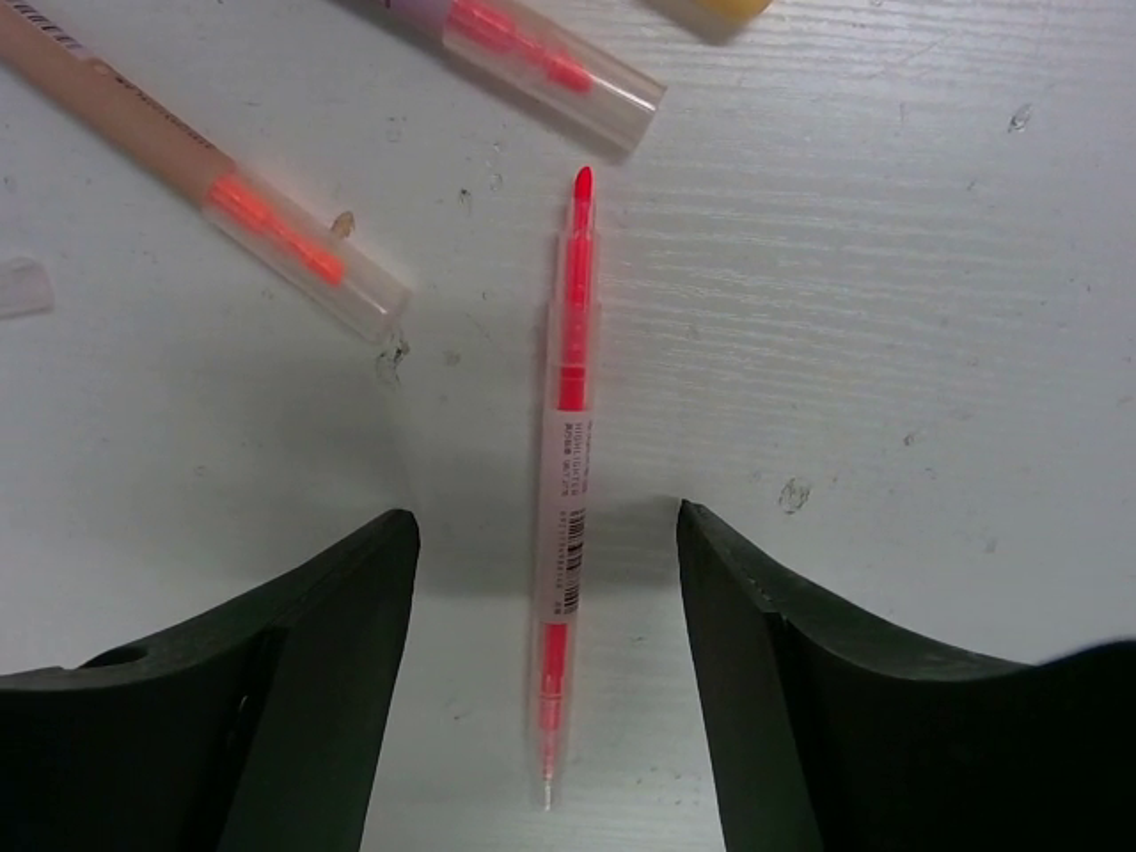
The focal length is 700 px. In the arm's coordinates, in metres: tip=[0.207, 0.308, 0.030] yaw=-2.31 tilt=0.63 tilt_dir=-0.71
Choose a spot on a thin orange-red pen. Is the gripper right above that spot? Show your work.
Thin orange-red pen: at (565, 480)
Going straight down, the gripper lands at: (547, 517)
Gap right in the picture ≈ 0.003 m
Gap up in the picture ≈ 0.008 m
Picture right, in the arm's axes = (cos(yaw), sin(yaw)) = (cos(-2.31), sin(-2.31)) = (-0.674, -0.739)
Picture up, in the arm's axes = (-sin(yaw), cos(yaw)) = (0.739, -0.674)
Move = gap right × picture right + gap up × picture up = 0.003 × (-0.674, -0.739) + 0.008 × (0.739, -0.674) = (0.004, -0.008) m
Goal = tip + move = (0.207, 0.308) + (0.004, -0.008) = (0.211, 0.300) m
Distance to move = √(0.004² + (-0.008)²) = 0.009 m
Lined up (within 0.02 m)? 0.009 < 0.02, so yes
